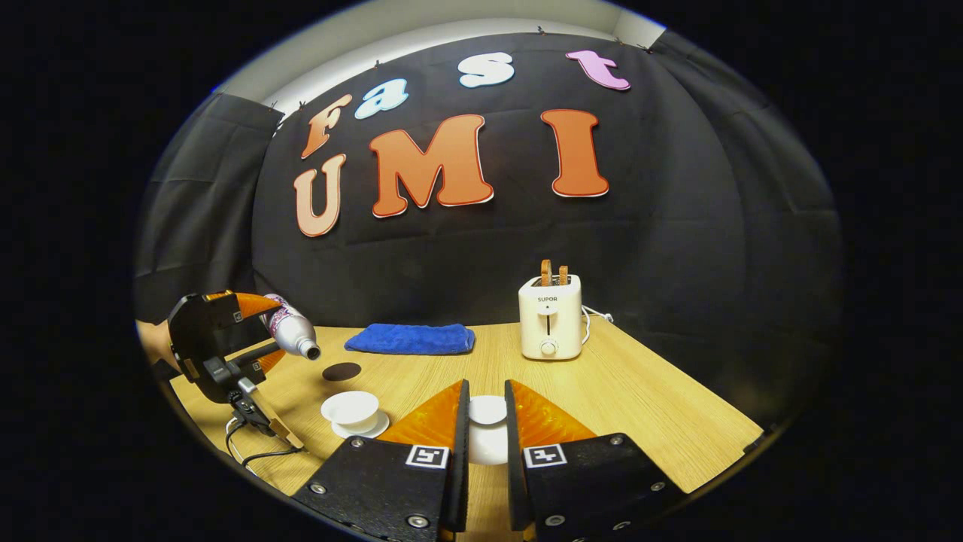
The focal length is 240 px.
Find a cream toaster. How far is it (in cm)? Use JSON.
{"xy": [549, 316], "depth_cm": 41.0}
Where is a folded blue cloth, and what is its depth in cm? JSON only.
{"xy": [411, 339], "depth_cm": 58.0}
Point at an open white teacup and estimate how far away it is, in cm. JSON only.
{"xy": [350, 409], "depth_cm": 22.4}
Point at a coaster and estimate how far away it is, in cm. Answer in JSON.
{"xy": [341, 372], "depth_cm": 43.2}
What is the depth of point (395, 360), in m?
0.504
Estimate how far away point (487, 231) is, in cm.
62.1
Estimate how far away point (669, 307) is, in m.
0.519
